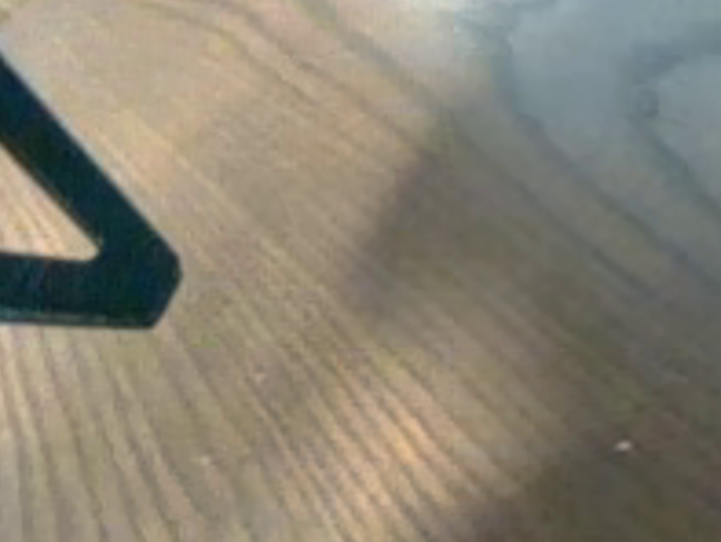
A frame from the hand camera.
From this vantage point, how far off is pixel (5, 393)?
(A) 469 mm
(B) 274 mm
(A)
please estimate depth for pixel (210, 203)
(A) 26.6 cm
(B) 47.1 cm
(B)
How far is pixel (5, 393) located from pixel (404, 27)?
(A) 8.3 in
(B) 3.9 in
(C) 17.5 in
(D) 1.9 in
(A)
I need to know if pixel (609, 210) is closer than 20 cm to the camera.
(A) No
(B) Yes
(A)
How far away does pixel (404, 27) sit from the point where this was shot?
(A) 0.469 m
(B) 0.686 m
(A)
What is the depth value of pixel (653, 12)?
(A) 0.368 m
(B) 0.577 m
(A)
